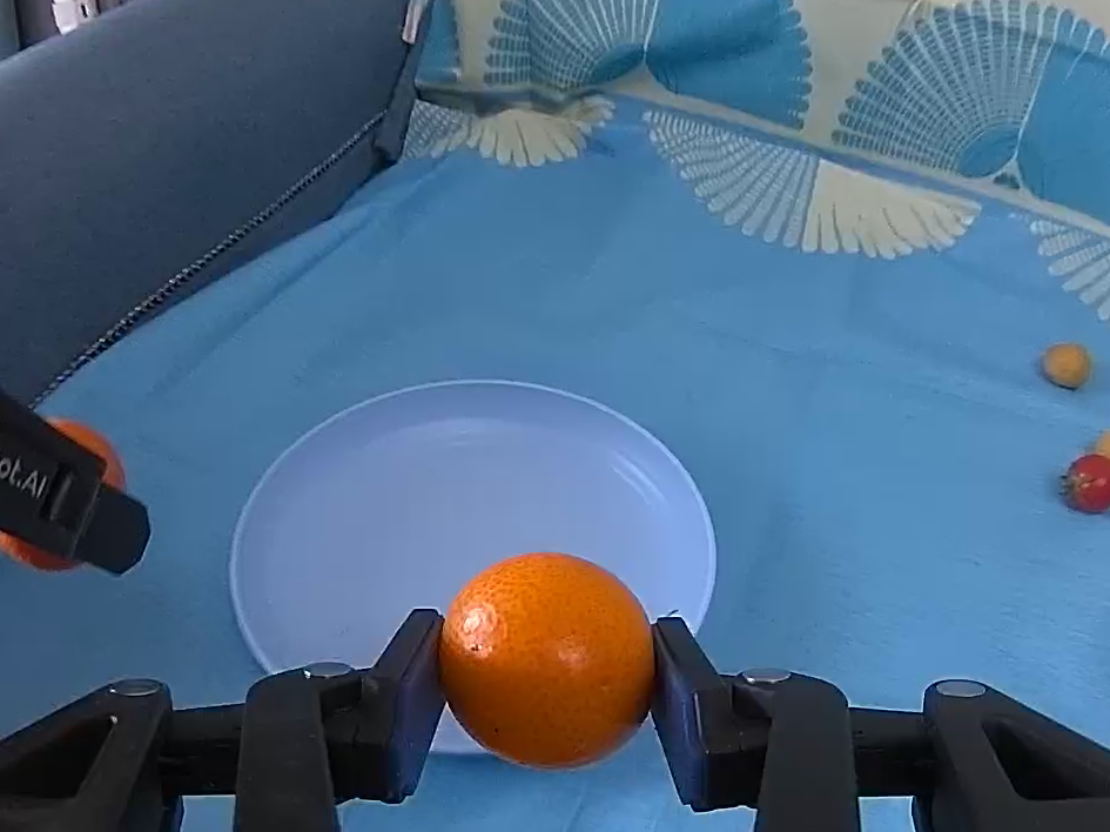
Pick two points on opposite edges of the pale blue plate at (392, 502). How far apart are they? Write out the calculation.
Physical span ≈ 19.8 cm
Opposite edges: (232, 543), (698, 490)
Apparent span = √((698 - 232)² + (543 - 490)²) = 469 px
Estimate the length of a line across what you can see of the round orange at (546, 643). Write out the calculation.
Physical span ≈ 3.2 cm
Opposite edges: (546, 554), (546, 766)
Apparent span = 766 - 554 = 212 px
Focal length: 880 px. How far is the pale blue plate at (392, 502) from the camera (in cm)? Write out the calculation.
Depth = focal length × physical span / apparent span = 880 × 19.8 / 469 = 37.2 cm
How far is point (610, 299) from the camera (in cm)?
51.3
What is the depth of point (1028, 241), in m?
0.56
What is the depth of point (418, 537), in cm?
37.5
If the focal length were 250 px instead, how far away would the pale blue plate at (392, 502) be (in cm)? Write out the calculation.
Depth = focal length × physical span / apparent span = 250 × 19.8 / 469 = 10.6 cm
